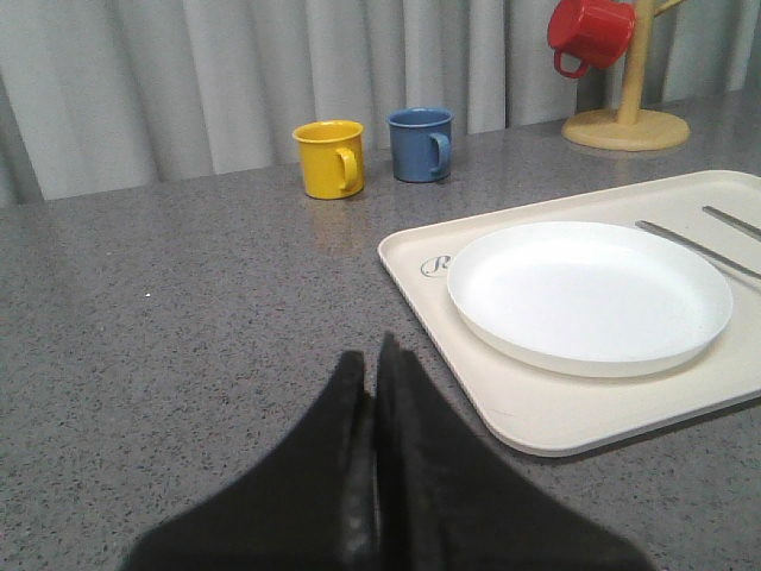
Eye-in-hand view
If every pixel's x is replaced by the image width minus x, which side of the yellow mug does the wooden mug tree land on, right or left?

left

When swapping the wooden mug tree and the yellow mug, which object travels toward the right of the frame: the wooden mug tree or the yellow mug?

the yellow mug

